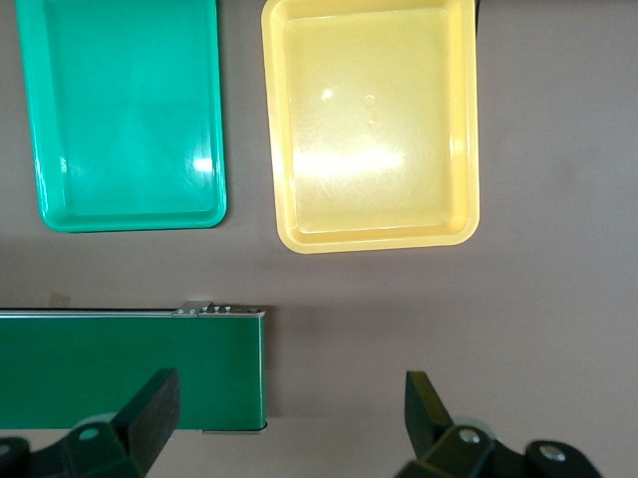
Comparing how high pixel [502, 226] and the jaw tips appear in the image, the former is higher.
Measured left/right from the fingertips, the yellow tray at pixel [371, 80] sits 3.2 inches right.
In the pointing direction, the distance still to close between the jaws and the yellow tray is 14.7 inches.
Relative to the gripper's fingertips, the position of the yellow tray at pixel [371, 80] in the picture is higher.
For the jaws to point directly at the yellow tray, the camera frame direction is up.
